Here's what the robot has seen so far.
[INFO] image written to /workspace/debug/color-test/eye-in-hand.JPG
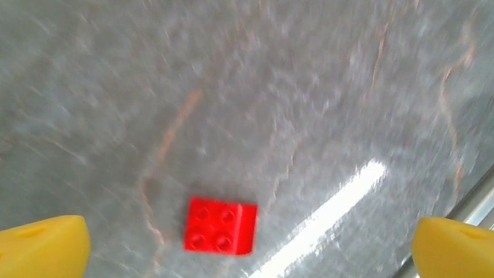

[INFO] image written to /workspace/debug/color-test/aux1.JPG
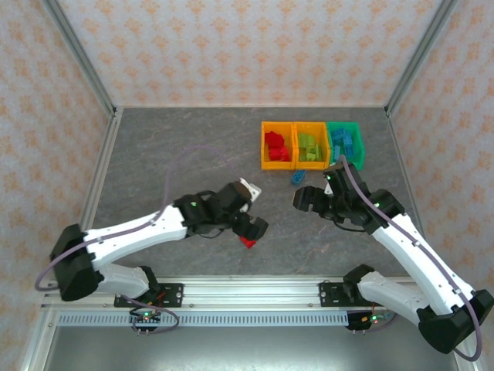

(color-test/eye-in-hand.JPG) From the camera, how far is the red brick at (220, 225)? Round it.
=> Somewhere near 21cm.
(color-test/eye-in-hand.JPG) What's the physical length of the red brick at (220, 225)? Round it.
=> That's around 5cm.
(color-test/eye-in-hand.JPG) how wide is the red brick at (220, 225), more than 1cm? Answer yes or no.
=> Yes
